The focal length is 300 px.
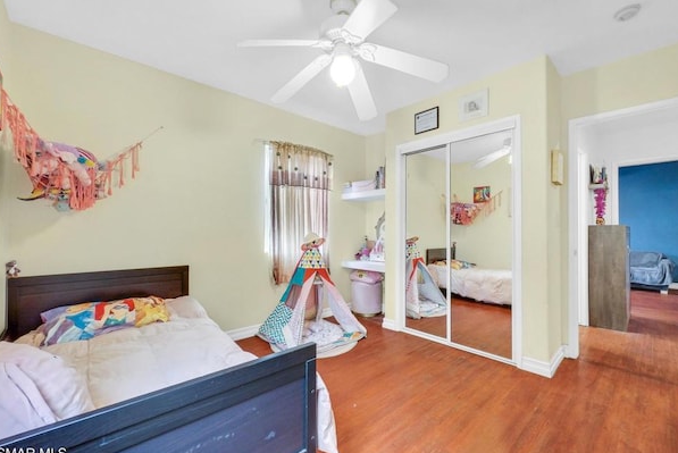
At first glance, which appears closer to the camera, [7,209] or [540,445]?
[540,445]

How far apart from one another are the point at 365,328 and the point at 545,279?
189 centimetres

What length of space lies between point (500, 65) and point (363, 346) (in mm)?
2858

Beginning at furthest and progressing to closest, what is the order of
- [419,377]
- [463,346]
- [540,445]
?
[463,346], [419,377], [540,445]

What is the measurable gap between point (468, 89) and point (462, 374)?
257cm

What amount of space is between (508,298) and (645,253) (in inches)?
187

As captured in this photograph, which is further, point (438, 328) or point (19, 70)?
point (438, 328)

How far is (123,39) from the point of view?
238 centimetres

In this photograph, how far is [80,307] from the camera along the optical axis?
7.13 ft

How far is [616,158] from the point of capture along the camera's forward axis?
4.42 metres

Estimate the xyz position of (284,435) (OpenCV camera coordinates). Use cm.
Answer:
(-22, 85, 123)

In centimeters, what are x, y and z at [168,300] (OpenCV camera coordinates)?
(-147, 64, 268)

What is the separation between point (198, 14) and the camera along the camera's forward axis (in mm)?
2082

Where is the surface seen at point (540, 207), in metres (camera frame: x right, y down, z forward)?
(1.64, -0.15, 2.42)

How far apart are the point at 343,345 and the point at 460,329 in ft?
3.97

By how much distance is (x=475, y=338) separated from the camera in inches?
116

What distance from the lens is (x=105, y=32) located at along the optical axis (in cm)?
230

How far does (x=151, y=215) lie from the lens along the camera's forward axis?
273 cm

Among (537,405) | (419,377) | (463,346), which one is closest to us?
(537,405)

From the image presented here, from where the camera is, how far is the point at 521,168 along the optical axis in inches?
99.8

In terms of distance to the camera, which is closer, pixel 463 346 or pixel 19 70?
pixel 19 70

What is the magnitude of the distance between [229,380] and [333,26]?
72.1 inches

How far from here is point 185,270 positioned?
9.37 ft
